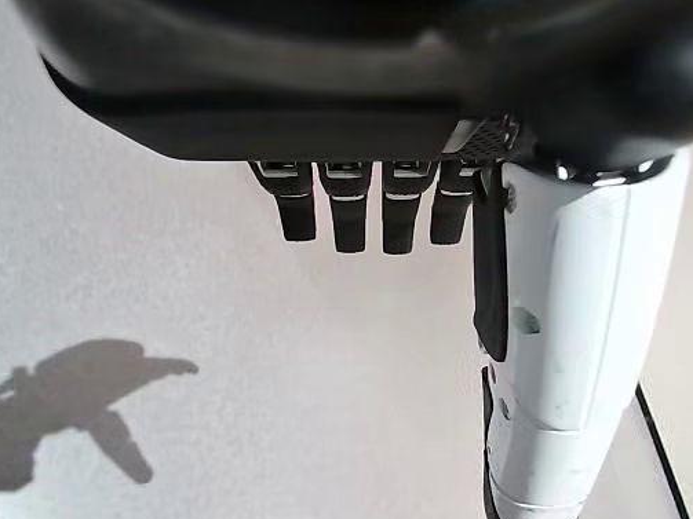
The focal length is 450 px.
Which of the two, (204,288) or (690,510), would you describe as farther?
(690,510)

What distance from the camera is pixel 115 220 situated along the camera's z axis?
2.127 feet

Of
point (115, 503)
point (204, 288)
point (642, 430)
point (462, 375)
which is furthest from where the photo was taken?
point (642, 430)

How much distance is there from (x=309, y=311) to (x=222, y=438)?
0.852 feet

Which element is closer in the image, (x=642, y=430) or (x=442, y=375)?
(x=442, y=375)

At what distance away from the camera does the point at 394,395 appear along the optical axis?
0.821 metres

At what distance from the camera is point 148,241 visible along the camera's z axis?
0.666 meters

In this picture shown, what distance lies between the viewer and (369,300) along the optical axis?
2.946 ft

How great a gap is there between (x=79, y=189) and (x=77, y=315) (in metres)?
0.180

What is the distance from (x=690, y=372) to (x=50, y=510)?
150.4 cm

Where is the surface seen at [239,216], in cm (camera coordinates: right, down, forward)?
(-18.2, -7.2, 79.3)

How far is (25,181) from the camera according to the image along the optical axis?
600 millimetres

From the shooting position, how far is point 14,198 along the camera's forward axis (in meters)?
0.583

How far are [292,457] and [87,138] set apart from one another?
545mm

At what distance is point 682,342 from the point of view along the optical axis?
1.248m

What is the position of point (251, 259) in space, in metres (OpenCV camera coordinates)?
(-0.158, 0.001, 0.771)

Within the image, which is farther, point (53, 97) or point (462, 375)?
point (462, 375)

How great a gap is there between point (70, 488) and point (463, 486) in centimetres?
63.7

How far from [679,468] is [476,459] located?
0.800 meters

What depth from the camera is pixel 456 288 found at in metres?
1.093

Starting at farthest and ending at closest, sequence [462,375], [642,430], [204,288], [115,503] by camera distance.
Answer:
1. [642,430]
2. [462,375]
3. [204,288]
4. [115,503]

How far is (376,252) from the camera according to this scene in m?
0.977

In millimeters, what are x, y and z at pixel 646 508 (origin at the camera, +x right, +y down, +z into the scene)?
(841, 699, 1169)
